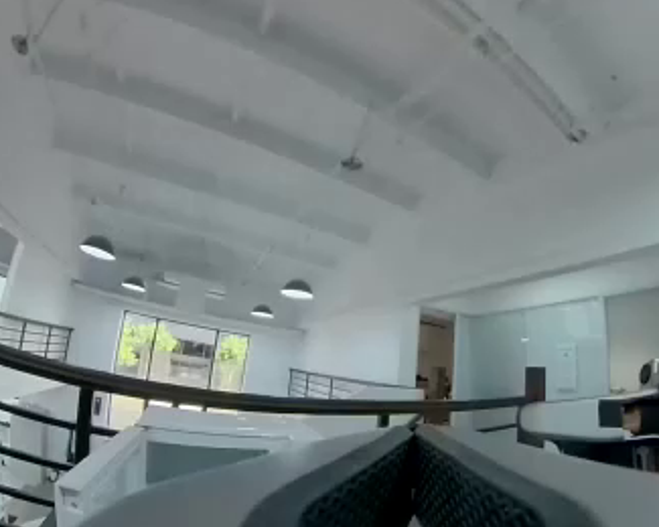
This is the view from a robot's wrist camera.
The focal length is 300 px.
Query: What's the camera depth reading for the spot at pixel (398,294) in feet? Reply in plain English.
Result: Roughly 16.0 feet.
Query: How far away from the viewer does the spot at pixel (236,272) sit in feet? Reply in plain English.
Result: 27.3 feet or so.
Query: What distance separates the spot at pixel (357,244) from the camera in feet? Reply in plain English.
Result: Estimated at 21.1 feet.
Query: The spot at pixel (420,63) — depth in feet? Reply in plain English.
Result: Maybe 8.6 feet.
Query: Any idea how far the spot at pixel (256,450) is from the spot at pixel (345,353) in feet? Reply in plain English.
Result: Close to 20.4 feet.
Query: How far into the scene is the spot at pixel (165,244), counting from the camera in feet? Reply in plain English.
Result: 24.7 feet, roughly.
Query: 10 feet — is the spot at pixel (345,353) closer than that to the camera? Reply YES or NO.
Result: NO
